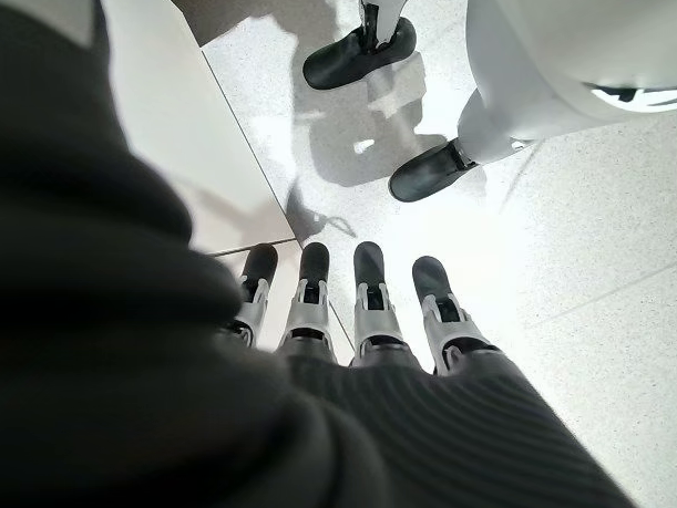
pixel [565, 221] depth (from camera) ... 54 cm
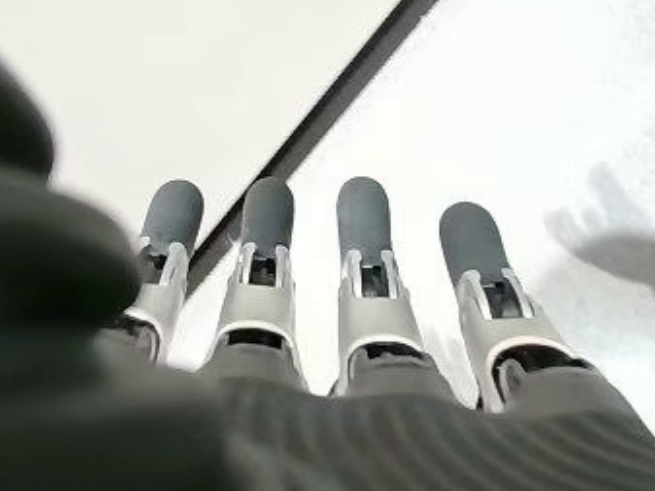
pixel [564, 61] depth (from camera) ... 60 cm
